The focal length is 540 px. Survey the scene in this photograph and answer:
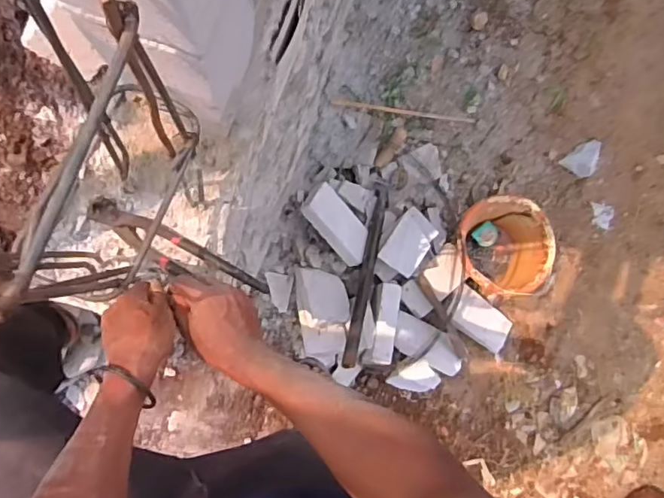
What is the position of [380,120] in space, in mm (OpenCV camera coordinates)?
(130, -339, 1449)

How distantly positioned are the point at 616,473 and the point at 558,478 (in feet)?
0.56

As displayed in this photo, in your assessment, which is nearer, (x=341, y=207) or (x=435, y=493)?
(x=435, y=493)

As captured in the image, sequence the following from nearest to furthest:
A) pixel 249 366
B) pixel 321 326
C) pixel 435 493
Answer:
1. pixel 435 493
2. pixel 249 366
3. pixel 321 326

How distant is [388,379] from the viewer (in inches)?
55.64

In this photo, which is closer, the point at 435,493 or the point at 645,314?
the point at 435,493

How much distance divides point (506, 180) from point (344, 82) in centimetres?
53.4

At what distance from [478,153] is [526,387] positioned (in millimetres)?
689

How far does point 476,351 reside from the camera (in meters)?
1.45

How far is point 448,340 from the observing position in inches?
53.56

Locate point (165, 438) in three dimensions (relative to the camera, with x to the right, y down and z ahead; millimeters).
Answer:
(-361, 415, 1202)

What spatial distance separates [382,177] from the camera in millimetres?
1468

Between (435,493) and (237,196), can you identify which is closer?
(435,493)

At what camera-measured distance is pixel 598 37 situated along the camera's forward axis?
5.131 feet

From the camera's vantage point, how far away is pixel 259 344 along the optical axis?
0.56 m

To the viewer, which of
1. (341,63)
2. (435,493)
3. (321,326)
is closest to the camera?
(435,493)

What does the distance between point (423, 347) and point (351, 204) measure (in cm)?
41.7

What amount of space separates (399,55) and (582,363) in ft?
3.35

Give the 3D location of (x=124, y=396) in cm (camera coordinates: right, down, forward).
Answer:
(-17.4, 12.5, 46.9)

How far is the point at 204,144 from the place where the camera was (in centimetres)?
66.8

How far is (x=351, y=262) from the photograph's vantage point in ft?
4.41

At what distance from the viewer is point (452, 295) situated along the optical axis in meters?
1.37

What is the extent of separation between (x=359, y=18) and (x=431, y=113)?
12.42 inches
